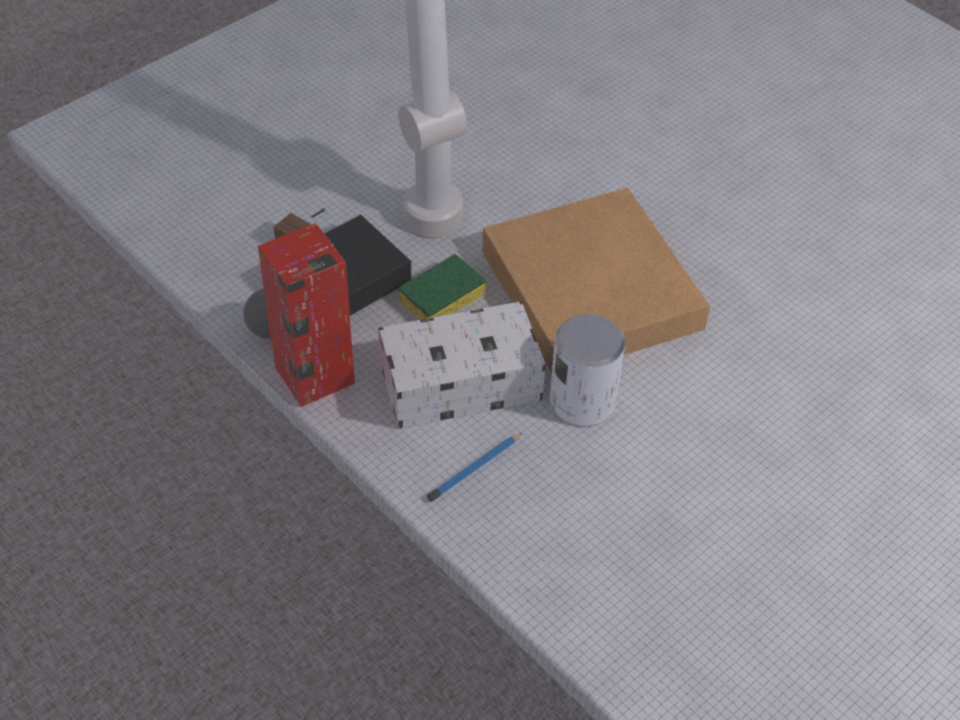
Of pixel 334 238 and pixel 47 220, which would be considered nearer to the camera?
pixel 334 238

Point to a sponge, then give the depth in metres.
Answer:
(442, 289), 1.641 metres

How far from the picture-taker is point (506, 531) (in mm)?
1459

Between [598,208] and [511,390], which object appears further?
[598,208]

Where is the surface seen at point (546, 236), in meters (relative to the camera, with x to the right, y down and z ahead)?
(0.079, -0.147, 1.677)

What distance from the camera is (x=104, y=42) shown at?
3.216 metres

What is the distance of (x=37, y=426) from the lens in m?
2.511

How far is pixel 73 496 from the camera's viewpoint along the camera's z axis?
2417 millimetres

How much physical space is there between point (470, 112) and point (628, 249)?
13.83 inches

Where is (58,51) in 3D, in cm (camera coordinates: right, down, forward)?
(-95.6, -70.0, 319.2)

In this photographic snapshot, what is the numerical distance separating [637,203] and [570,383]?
323 mm

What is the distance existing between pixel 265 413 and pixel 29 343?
48.3 centimetres

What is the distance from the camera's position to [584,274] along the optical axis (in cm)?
163.9

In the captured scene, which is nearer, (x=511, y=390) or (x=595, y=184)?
(x=511, y=390)

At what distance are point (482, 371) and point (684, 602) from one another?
32.3 centimetres

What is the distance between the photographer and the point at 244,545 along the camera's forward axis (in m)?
2.360

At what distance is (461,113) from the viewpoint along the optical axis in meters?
1.617

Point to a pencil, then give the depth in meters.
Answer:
[472, 468], 1.499 meters

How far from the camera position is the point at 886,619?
140.2 cm
